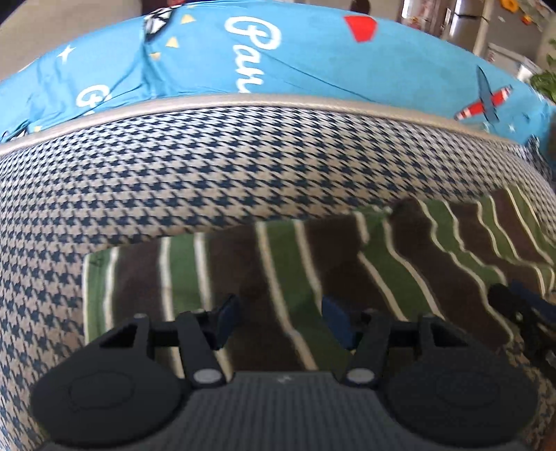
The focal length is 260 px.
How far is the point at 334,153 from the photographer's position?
28.5cm

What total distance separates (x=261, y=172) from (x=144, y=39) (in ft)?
1.061

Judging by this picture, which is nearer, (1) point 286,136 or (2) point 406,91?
(1) point 286,136

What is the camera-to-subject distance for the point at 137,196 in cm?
23.3

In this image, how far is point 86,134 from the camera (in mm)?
305

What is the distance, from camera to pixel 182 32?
28.4cm

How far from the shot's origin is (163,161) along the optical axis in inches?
10.34

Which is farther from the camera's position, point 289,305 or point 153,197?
point 153,197

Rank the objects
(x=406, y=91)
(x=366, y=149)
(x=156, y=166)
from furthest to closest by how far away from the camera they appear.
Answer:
1. (x=406, y=91)
2. (x=366, y=149)
3. (x=156, y=166)

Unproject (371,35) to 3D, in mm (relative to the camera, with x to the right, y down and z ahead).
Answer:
(145, -335, 308)

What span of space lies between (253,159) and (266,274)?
0.142 m

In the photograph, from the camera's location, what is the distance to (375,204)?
24.5 centimetres

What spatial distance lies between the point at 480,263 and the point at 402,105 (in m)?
0.325

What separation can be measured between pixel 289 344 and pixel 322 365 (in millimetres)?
26

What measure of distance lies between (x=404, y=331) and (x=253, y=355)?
0.325 ft

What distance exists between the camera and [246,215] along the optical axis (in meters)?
0.228

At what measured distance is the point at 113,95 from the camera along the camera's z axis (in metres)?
0.324

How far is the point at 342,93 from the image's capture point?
369 millimetres

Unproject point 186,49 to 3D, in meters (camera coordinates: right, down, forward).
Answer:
(-0.152, -0.296, 0.303)

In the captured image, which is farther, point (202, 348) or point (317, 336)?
point (317, 336)

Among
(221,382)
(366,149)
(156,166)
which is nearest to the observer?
(221,382)

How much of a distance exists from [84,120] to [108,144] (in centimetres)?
14.2

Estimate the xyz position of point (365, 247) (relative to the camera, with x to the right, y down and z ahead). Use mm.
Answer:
(63, 6, 194)
